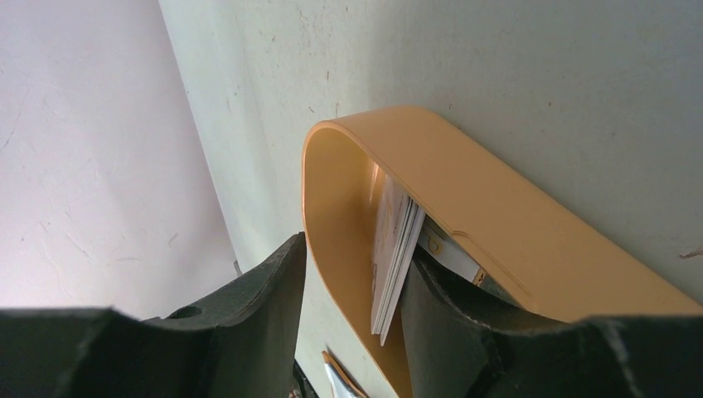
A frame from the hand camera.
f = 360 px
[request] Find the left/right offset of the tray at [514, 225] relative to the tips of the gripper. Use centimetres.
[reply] Approximately 4.4 cm right.
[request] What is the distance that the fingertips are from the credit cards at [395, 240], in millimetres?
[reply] The fingertips are 24 mm from the credit cards at [395, 240].
